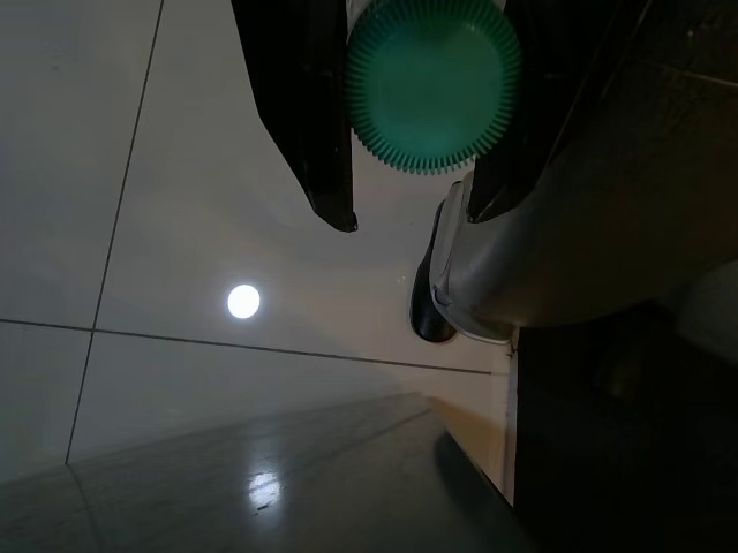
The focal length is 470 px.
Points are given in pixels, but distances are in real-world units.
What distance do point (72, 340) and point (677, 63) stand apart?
698 millimetres

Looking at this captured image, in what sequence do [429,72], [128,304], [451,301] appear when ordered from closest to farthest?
1. [429,72]
2. [451,301]
3. [128,304]

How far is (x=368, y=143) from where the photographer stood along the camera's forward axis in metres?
0.085

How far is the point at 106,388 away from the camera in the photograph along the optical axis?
0.612m

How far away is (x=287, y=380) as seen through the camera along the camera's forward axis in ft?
2.050

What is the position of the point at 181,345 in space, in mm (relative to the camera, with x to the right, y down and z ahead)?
(-249, 98, 619)

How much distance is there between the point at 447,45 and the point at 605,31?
0.022 metres

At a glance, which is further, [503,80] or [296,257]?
[296,257]

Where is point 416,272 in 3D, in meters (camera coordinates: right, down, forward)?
(0.063, 0.002, 0.623)

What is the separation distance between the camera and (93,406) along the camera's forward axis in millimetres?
609

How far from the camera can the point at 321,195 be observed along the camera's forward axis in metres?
0.092

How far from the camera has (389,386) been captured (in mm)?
630

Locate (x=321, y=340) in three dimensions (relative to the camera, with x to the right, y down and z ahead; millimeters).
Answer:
(-65, 93, 632)

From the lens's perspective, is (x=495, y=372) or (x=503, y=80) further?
(x=495, y=372)

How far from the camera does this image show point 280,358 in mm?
627

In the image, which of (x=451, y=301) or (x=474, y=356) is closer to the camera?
(x=451, y=301)

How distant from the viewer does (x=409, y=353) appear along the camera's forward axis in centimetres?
63.2

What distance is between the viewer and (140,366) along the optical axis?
0.616 m

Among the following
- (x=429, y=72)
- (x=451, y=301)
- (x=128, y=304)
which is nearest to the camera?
(x=429, y=72)

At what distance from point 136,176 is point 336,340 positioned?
344mm

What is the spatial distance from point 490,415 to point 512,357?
0.085 meters

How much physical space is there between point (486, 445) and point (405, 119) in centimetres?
63.7

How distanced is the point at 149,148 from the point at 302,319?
30.8 cm
